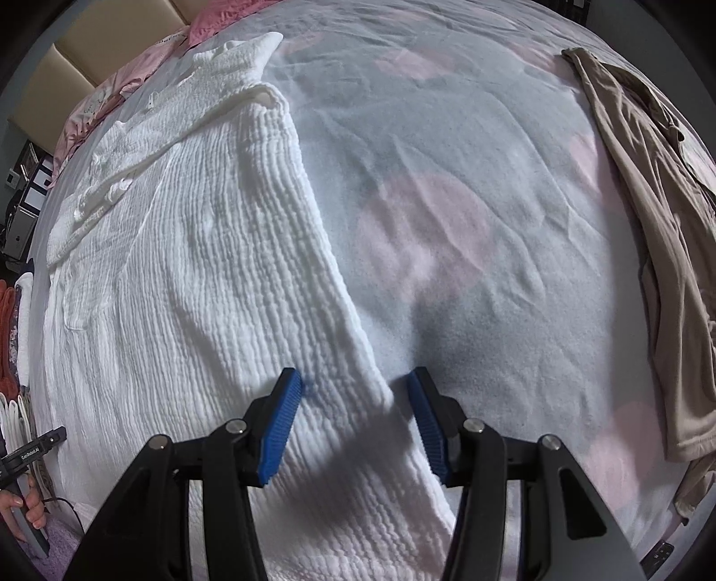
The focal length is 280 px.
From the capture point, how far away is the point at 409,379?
0.119m

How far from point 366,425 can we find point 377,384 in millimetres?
20

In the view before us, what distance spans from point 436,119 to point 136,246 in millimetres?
273

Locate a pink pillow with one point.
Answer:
(133, 71)

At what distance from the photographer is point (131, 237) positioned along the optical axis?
0.197m

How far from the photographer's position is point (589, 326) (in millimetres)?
109

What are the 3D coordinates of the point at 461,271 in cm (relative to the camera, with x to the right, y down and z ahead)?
(5.4, -1.6, 13.0)

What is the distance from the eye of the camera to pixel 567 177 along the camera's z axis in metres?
0.126

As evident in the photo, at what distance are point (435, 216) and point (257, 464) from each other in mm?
139

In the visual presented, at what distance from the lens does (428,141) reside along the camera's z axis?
0.152 m

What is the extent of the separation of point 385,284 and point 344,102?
0.521ft

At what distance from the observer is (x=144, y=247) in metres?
0.186

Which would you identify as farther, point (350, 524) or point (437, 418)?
point (350, 524)

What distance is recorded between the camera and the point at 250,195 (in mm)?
166

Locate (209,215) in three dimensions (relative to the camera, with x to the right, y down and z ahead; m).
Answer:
(-0.106, -0.063, 0.173)

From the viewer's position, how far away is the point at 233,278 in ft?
0.508

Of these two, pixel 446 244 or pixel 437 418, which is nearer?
pixel 437 418

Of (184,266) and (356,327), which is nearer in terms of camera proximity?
(356,327)

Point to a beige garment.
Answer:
[648, 231]
